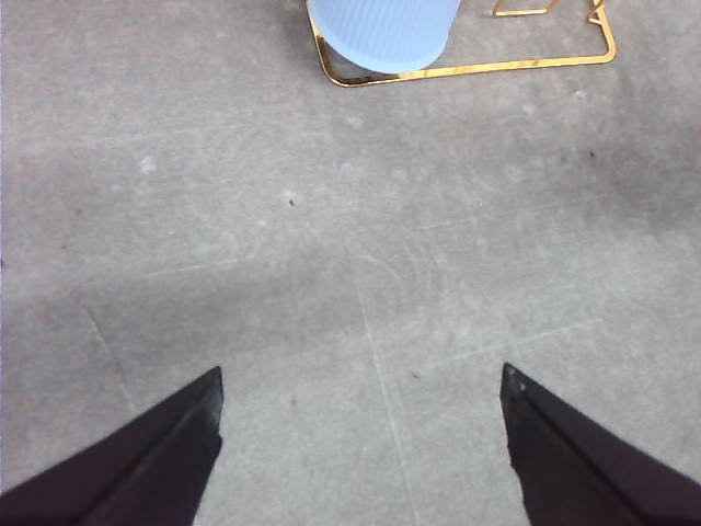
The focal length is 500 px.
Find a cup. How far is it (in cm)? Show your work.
Location: (383, 35)
Opposite edges: (323, 36), (447, 36)
Size in pixels = 447 − 323 = 124 px
Physical size ≈ 6.9 cm
Distance from the camera = focal length × physical size ÷ size in pixels = 500 × 6.9 ÷ 124 = 27.8 cm
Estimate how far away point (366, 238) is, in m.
0.30
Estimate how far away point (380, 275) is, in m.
0.29
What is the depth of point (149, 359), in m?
0.25
